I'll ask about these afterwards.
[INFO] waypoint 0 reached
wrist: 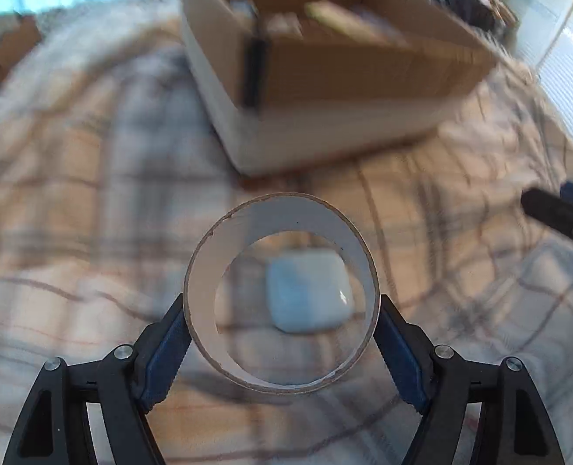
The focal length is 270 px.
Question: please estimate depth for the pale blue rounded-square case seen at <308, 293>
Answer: roughly 15.2 centimetres

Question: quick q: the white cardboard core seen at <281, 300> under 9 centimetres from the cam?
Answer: no

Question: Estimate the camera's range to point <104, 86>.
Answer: roughly 15.9 centimetres

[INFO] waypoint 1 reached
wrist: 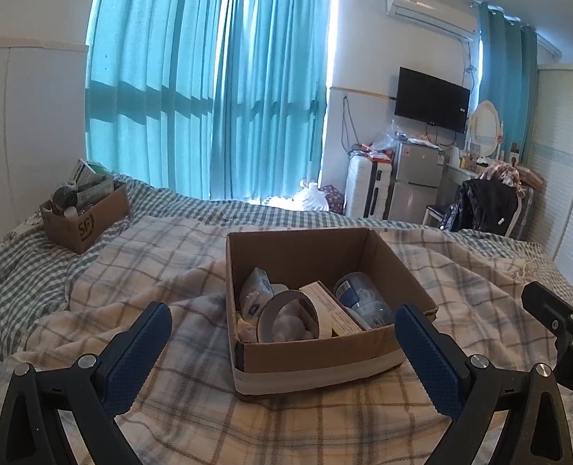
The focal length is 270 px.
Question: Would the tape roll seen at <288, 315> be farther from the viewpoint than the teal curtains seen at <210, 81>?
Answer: no

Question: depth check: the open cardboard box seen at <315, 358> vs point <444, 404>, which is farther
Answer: the open cardboard box seen at <315, 358>

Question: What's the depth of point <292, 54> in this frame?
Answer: roughly 196.8 centimetres

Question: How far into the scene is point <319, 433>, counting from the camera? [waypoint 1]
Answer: roughly 22.4 centimetres

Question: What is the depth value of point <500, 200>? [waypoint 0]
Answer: roughly 17.6 centimetres

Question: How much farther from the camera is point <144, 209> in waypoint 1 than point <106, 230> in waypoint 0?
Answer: 48.7 centimetres

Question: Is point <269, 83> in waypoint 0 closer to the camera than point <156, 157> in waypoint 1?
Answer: yes

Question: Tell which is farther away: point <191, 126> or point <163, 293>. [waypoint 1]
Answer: point <191, 126>

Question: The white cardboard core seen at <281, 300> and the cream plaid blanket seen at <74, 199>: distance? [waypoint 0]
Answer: roughly 15.4 centimetres

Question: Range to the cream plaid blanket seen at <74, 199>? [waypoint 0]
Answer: roughly 14.1 centimetres

